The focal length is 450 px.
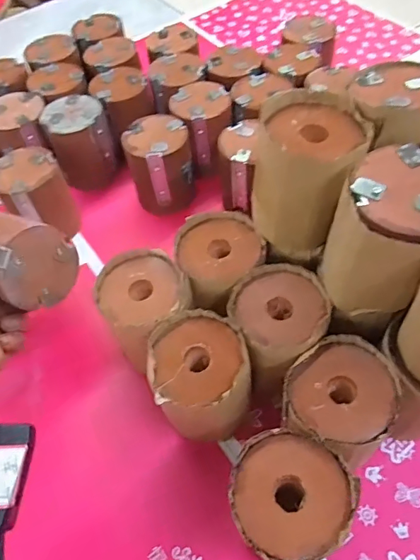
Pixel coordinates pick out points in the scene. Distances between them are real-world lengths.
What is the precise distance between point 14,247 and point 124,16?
0.638 meters

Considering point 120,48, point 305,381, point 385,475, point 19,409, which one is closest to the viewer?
point 305,381

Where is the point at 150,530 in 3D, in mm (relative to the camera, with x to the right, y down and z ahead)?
(-53, 221, 395)

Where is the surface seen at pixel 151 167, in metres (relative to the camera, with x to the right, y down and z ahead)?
(-0.069, -0.133, 0.532)

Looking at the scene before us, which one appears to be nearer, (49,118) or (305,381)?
(305,381)

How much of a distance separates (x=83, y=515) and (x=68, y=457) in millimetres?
55

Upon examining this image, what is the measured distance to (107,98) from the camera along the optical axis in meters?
0.579

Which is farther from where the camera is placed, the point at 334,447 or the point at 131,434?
the point at 131,434

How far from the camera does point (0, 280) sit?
1.257 ft

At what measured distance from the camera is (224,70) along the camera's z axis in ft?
1.973

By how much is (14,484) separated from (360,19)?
891mm

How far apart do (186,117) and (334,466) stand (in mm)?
423

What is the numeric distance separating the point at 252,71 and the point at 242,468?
0.498 m

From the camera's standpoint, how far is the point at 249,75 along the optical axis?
58.9 cm

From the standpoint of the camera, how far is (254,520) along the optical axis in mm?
303

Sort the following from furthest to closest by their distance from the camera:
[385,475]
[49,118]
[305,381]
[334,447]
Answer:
[49,118]
[385,475]
[305,381]
[334,447]

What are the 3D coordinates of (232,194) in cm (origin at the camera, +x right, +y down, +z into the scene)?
(2.7, -10.5, 54.7)

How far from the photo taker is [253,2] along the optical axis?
0.874m

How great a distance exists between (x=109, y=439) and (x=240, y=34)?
0.729m

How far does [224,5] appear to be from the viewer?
2.860 feet

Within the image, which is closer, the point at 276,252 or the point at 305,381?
the point at 305,381

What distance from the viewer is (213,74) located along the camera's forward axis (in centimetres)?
60.0

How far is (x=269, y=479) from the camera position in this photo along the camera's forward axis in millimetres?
315
